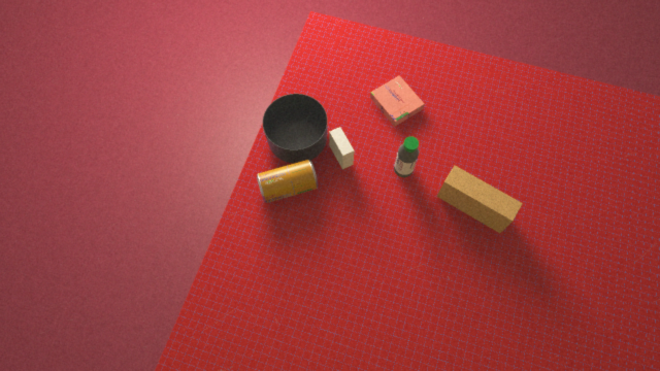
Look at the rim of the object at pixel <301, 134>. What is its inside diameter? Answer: Approx. 14.1 cm
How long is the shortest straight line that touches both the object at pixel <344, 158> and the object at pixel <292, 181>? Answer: Approx. 6.2 cm
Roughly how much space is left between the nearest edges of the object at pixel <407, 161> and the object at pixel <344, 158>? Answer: Approx. 9.3 cm
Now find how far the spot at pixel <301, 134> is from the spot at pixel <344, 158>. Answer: Approx. 13.7 cm
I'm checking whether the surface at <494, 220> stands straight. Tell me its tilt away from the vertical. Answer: Approx. 0°
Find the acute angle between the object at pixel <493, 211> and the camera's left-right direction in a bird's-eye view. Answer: Approx. 34°
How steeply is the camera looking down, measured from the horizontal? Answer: Approx. 67°
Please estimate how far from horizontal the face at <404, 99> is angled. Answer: Approx. 0°
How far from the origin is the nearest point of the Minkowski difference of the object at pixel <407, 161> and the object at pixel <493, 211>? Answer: Approx. 7.3 cm
